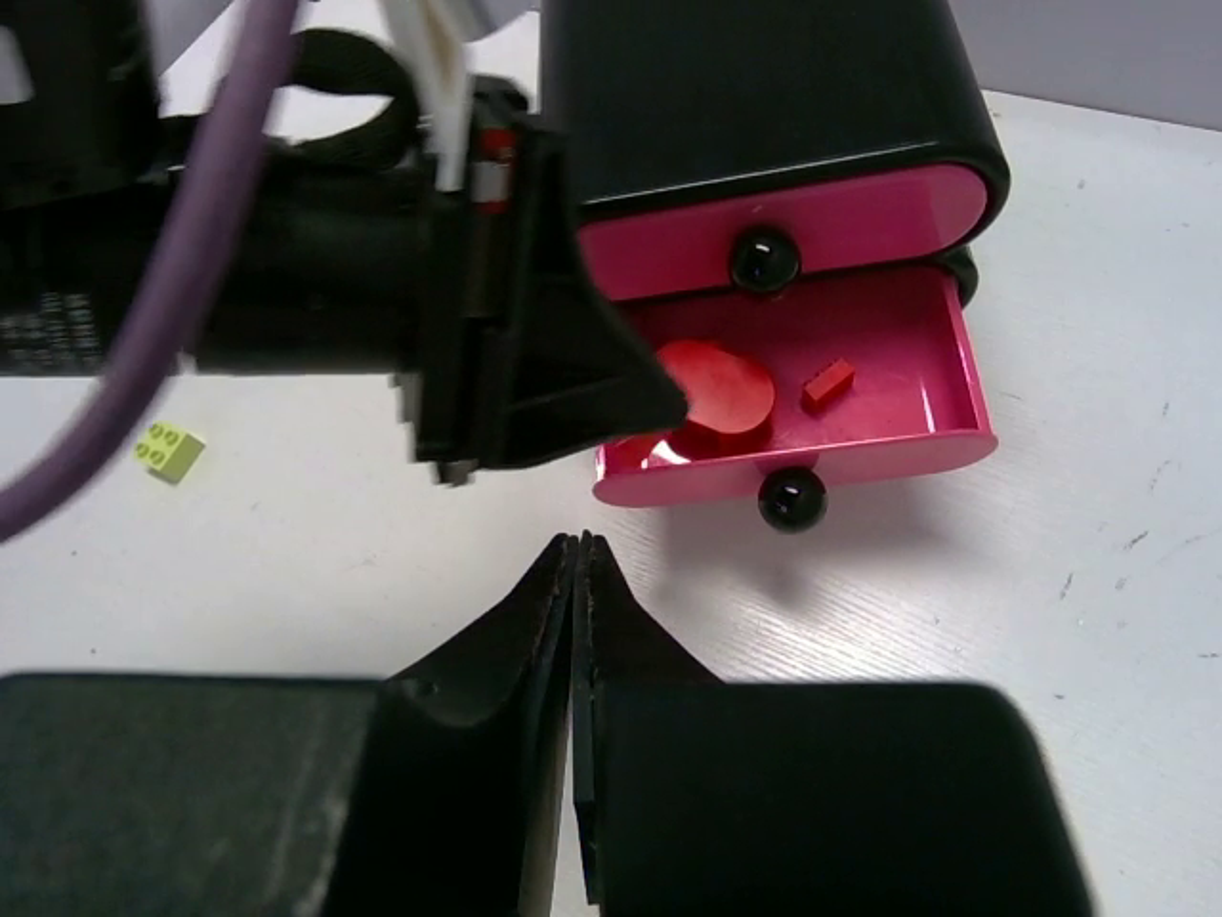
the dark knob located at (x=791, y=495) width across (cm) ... 3
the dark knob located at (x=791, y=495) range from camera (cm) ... 32
